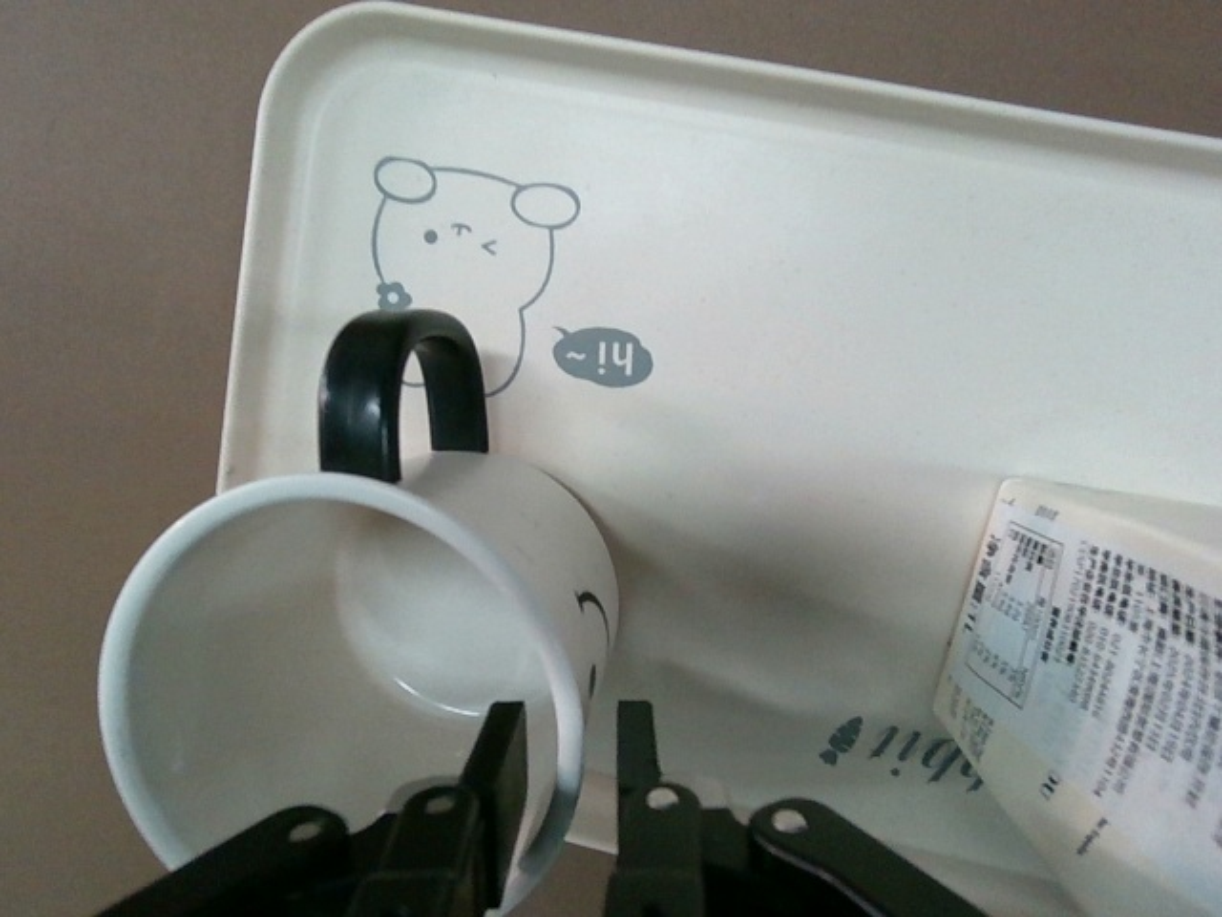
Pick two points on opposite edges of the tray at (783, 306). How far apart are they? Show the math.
Actual size ≈ 19.4 cm
Edges: (664, 759), (780, 67)
Size in pixels = √((780 − 664)² + (759 − 67)²) = 702 px
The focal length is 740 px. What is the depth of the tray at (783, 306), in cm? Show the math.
Depth = focal length × actual size ÷ size in pixels = 740 × 19.4 ÷ 702 = 20.5 cm
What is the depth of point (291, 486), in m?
0.133
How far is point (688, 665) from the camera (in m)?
0.216
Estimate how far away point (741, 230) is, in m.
0.198
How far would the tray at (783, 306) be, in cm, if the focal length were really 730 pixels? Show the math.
Depth = focal length × actual size ÷ size in pixels = 730 × 19.4 ÷ 702 = 20.2 cm
